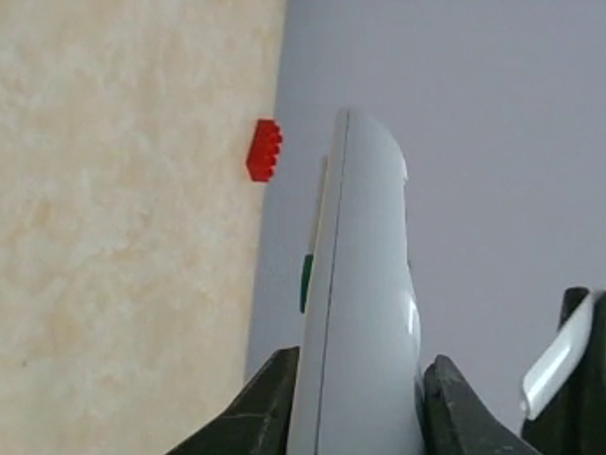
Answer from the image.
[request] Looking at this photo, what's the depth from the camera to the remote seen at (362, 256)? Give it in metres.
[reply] Depth: 0.137 m.
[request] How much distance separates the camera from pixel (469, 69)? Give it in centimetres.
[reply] I'd say 93.5 cm.
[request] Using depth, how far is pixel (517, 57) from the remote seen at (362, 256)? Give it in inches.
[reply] Close to 33.6 in.
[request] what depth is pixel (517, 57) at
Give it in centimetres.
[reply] 92.4 cm or so.
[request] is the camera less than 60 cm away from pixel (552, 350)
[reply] Yep
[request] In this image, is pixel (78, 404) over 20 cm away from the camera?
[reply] Yep
